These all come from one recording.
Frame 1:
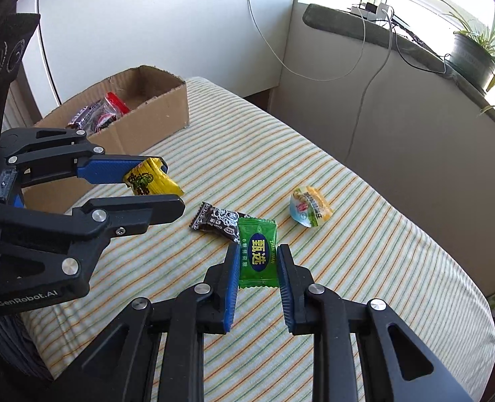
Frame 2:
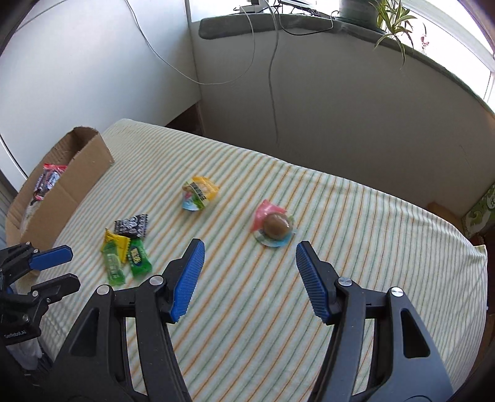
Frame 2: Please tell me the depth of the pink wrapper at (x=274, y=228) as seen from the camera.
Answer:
It's roughly 16 cm from the lens.
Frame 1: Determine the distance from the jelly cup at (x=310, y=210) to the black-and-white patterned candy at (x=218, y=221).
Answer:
That's roughly 8 cm.
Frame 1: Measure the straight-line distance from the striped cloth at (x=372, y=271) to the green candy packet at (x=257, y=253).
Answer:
The distance is about 12 cm.
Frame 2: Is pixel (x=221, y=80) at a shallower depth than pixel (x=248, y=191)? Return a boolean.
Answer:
false
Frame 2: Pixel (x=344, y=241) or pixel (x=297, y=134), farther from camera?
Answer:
Farther: pixel (x=297, y=134)
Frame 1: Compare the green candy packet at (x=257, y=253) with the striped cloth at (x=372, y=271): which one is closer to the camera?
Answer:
It looks like the green candy packet is nearer.
